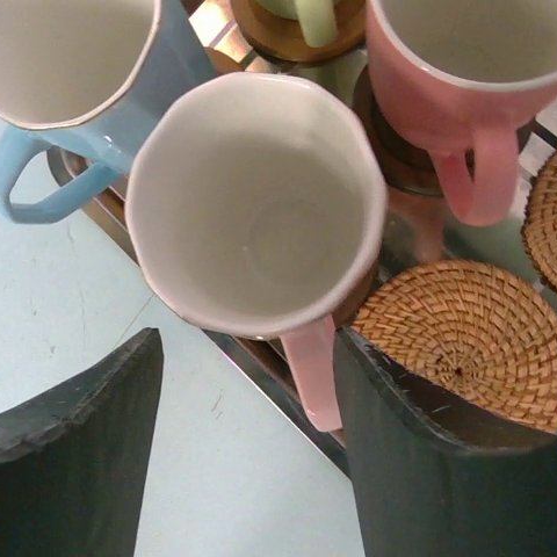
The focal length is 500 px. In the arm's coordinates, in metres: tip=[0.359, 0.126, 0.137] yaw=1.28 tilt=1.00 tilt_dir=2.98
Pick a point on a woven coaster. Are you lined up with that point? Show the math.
Woven coaster: at (458, 318)
Going straight down, the gripper lands at: (250, 337)
Gap right in the picture ≈ 0.083 m
Gap up in the picture ≈ 0.009 m
Picture right, in the arm's axes = (cos(yaw), sin(yaw)) = (cos(1.28), sin(1.28)) = (0.287, 0.958)
Picture up, in the arm's axes = (-sin(yaw), cos(yaw)) = (-0.958, 0.287)
Move = gap right * picture right + gap up * picture up = 0.083 * (0.287, 0.958) + 0.009 * (-0.958, 0.287) = (0.015, 0.082) m
New position = tip + move = (0.359, 0.126) + (0.015, 0.082) = (0.374, 0.208) m
Distance to move = sqrt(0.015^2 + 0.082^2) = 0.083 m
Lined up (within 0.02 m)? 0.083 >= 0.02, so no
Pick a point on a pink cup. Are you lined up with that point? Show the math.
Pink cup: at (529, 45)
Going straight down, the gripper lands at: (250, 337)
Gap right in the picture ≈ 0.099 m
Gap up in the picture ≈ 0.110 m
Picture right, in the arm's axes = (cos(yaw), sin(yaw)) = (cos(1.28), sin(1.28)) = (0.287, 0.958)
Picture up, in the arm's axes = (-sin(yaw), cos(yaw)) = (-0.958, 0.287)
Move = gap right * picture right + gap up * picture up = 0.099 * (0.287, 0.958) + 0.110 * (-0.958, 0.287) = (-0.077, 0.126) m
New position = tip + move = (0.359, 0.126) + (-0.077, 0.126) = (0.282, 0.252) m
Distance to move = sqrt((-0.077)^2 + 0.126^2) = 0.148 m
Lined up (within 0.02 m)? 0.148 >= 0.02, so no
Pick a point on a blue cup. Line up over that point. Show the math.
Blue cup: at (82, 66)
Going straight down, the gripper lands at: (250, 337)
Gap right in the picture ≈ -0.076 m
Gap up in the picture ≈ 0.111 m
Picture right, in the arm's axes = (cos(yaw), sin(yaw)) = (cos(1.28), sin(1.28)) = (0.287, 0.958)
Picture up, in the arm's axes = (-sin(yaw), cos(yaw)) = (-0.958, 0.287)
Move = gap right * picture right + gap up * picture up = -0.076 * (0.287, 0.958) + 0.111 * (-0.958, 0.287) = (-0.128, -0.041) m
New position = tip + move = (0.359, 0.126) + (-0.128, -0.041) = (0.231, 0.085) m
Distance to move = sqrt((-0.128)^2 + (-0.041)^2) = 0.134 m
Lined up already (within 0.02 m)? 0.134 >= 0.02, so no
